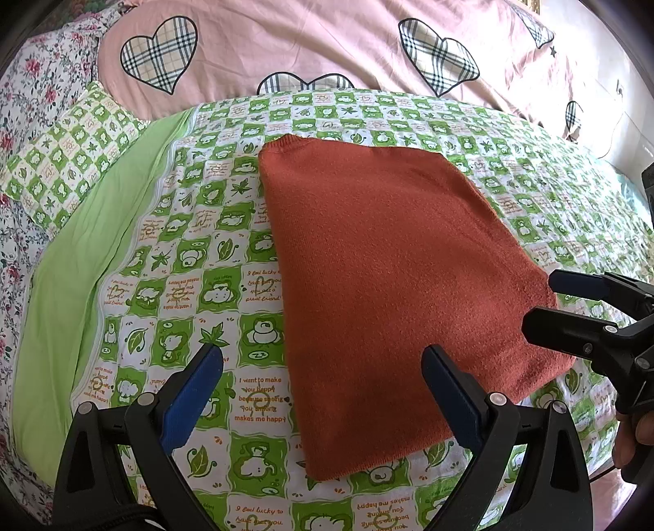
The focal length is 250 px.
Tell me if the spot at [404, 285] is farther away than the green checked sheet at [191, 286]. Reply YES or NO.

NO

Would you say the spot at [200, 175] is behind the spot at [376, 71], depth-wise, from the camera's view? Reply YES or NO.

NO

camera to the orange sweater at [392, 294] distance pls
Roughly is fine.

The scene depth at the orange sweater at [392, 294] is 173 mm.

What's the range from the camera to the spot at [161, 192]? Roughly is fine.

The distance between the lens and the spot at [161, 192] is 306 mm.

